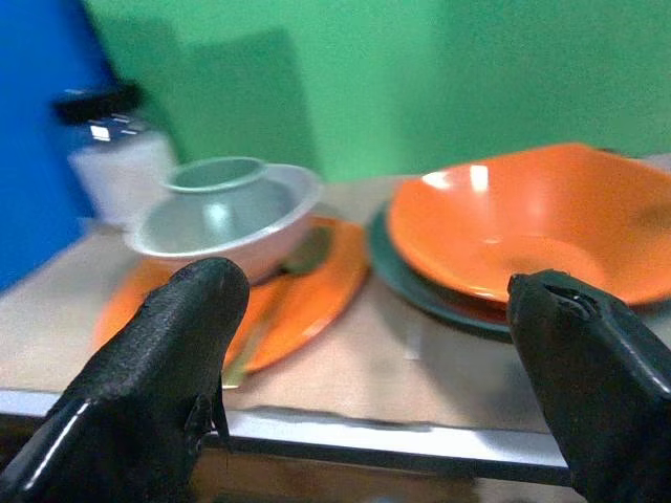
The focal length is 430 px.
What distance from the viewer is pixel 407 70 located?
0.416m

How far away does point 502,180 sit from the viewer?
0.326m

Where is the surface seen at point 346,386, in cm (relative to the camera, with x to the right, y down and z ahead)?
(0.5, 7.6, 24.4)

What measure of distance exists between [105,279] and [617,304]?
1.366 feet

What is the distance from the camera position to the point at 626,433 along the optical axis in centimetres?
6.2

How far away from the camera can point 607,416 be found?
0.214ft

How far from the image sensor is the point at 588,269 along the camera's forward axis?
27.3 cm

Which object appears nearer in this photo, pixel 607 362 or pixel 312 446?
pixel 607 362

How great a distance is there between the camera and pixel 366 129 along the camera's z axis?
45.5 cm

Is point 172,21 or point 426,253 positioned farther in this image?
point 172,21

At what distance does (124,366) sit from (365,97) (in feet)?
1.380

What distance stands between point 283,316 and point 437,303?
0.107 meters

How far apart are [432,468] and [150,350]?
0.608 ft

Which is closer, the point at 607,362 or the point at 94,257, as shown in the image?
the point at 607,362

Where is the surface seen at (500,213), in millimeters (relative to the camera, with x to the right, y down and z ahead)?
(124, -31, 323)

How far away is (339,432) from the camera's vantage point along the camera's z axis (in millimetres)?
223

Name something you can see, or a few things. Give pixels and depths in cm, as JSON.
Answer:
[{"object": "green panel", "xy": [419, 72], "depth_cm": 41.4}]

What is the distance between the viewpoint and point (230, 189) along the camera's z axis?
299mm
